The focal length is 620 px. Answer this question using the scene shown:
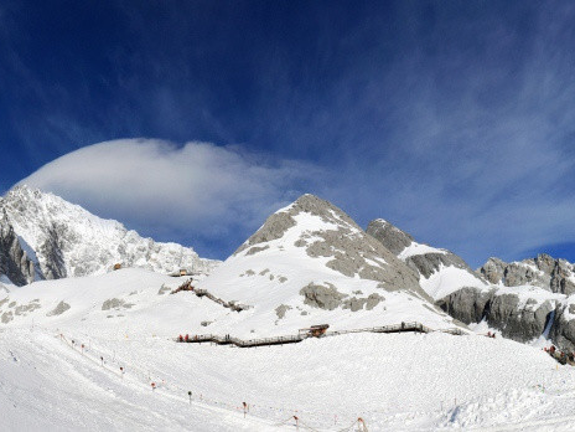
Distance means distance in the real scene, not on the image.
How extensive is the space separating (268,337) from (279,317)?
1023 cm

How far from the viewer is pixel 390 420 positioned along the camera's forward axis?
36.5 metres

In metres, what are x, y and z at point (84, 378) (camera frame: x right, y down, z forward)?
(-11.46, 9.21, 33.49)

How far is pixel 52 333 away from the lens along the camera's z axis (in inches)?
1640

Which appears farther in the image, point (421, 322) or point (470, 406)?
point (421, 322)

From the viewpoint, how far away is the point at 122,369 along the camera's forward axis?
3935cm

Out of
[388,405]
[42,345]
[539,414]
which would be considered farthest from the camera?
[388,405]

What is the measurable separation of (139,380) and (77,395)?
329 inches

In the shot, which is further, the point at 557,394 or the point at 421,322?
the point at 421,322

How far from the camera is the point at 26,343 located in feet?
120

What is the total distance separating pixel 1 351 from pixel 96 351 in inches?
404

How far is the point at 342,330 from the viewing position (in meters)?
67.2

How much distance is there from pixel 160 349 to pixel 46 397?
906 inches

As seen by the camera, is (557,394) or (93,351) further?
(93,351)

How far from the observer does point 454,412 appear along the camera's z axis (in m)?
32.7

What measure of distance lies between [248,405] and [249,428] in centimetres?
726

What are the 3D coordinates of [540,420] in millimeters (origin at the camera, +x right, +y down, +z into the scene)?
(10238, 8677, 29358)

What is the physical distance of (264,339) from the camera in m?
64.9

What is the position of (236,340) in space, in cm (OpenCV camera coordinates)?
(-555, 1264, 6295)

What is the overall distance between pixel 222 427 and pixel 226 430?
13.5 inches

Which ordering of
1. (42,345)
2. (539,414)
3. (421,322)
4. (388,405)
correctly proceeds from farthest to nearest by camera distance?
1. (421,322)
2. (388,405)
3. (42,345)
4. (539,414)

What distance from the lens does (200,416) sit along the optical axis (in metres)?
31.7

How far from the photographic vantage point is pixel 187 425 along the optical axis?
29.1 m
